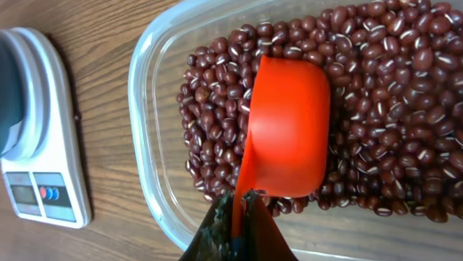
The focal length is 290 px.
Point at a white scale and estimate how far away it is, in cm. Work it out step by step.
Pixel: (41, 168)
Edge pixels: (18, 27), (52, 224)
Apparent size = sqrt((52 - 18)^2 + (224 - 27)^2) = 200 px
Real size ≈ 21.8 cm
Depth = focal length * real size / apparent size = 290 * 21.8 / 200 = 31.6 cm
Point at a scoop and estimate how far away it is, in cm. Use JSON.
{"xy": [284, 162], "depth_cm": 11.0}
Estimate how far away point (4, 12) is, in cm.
37.7
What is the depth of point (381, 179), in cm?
11.7
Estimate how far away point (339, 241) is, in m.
0.170
